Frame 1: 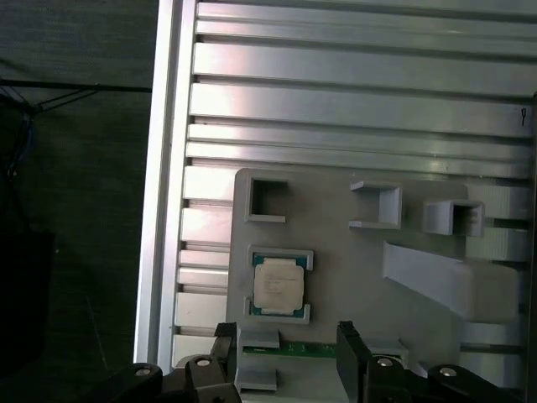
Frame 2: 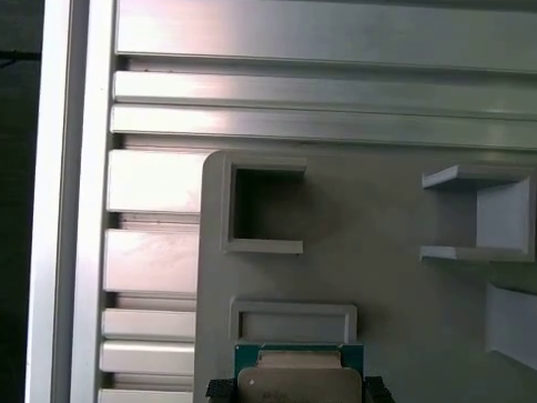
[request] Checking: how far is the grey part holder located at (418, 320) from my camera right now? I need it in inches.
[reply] 8 inches.
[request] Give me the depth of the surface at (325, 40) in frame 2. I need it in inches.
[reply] 9 inches.
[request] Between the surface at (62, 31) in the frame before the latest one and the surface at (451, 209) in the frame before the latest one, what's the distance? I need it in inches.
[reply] 56 inches.
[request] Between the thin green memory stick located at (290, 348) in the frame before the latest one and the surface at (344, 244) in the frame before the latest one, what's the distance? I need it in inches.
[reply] 4 inches.
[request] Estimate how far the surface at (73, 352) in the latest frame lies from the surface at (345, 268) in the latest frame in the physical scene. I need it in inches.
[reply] 6 inches.
